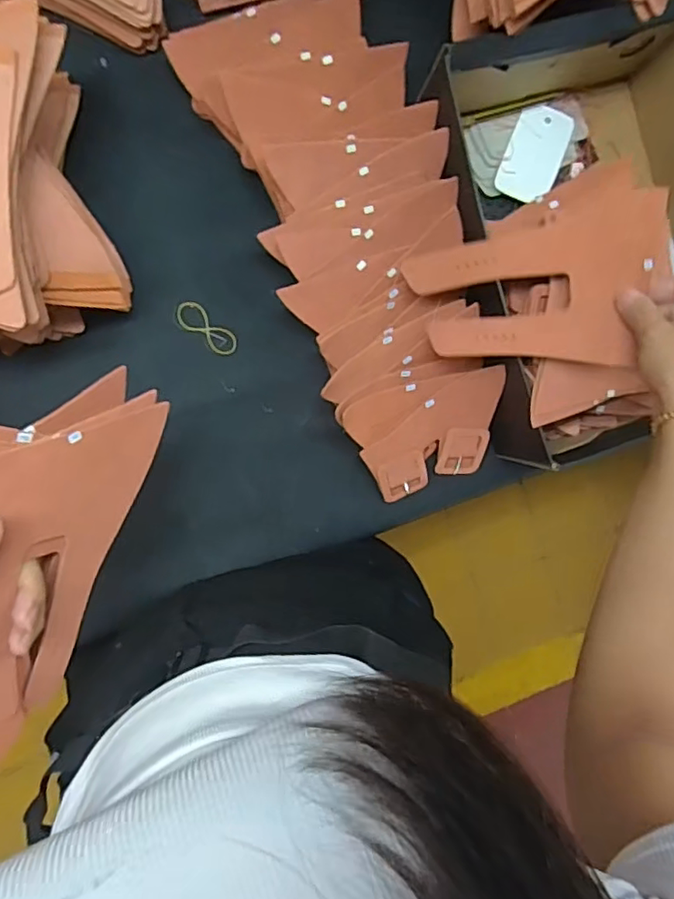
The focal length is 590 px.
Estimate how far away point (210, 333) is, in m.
0.540
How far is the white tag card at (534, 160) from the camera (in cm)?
56.6
